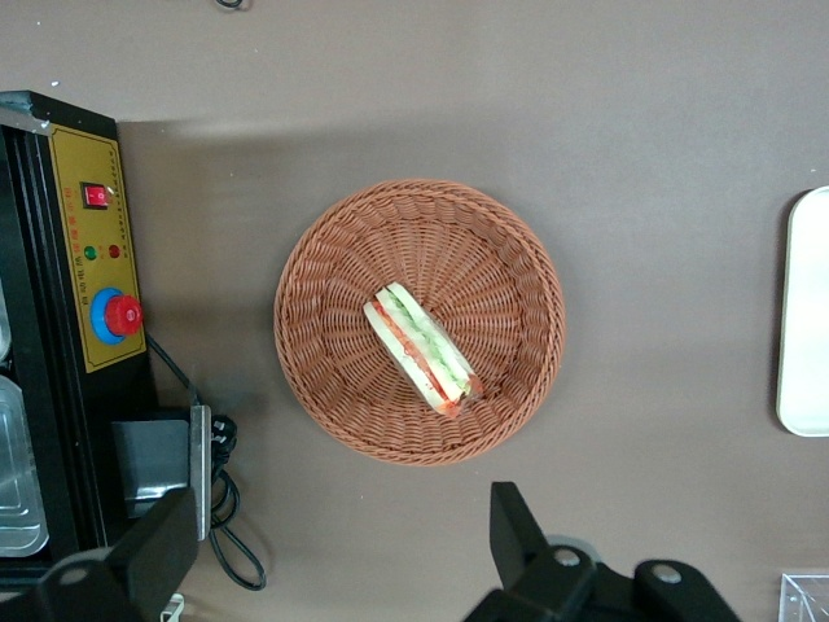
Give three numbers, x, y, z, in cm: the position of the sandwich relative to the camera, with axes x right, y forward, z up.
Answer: [0.3, 46.7, -2.8]
